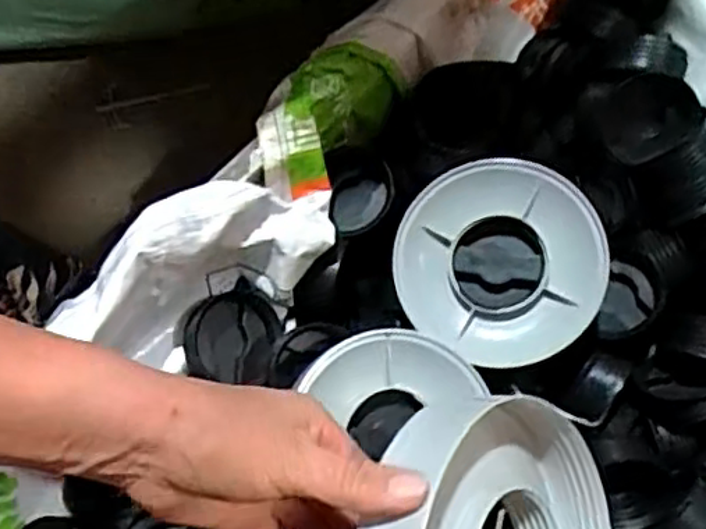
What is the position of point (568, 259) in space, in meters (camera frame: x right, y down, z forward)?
(0.160, -0.004, 0.608)

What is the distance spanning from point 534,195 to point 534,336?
0.348 feet

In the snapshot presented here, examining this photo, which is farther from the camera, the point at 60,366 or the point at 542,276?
the point at 542,276

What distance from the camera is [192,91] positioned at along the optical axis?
3.484 feet

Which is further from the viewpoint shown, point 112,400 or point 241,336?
point 241,336

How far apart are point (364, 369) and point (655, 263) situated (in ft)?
0.933

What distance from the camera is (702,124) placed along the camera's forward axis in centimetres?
62.8

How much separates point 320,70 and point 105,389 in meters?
0.376

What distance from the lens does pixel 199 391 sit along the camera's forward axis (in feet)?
1.084

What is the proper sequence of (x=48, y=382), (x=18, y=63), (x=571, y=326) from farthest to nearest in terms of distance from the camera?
(x=18, y=63) → (x=571, y=326) → (x=48, y=382)

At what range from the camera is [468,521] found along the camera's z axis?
0.372 metres

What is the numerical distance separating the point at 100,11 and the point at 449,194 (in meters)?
0.452

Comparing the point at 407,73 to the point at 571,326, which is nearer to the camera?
the point at 571,326

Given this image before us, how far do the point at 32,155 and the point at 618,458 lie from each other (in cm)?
71.1

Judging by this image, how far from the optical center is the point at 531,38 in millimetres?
726

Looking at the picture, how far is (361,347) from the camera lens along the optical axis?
57.3cm

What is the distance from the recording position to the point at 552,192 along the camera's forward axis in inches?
24.13

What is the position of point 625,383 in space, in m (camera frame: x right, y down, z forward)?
(0.217, 0.095, 0.653)

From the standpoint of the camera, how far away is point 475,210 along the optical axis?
0.618 m

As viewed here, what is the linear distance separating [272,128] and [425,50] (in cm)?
16.9

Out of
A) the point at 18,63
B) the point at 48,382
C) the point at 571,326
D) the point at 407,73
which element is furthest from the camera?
the point at 18,63

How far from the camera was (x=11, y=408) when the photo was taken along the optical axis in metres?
0.309

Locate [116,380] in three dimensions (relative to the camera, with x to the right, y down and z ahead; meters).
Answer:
(-0.095, 0.047, 0.319)
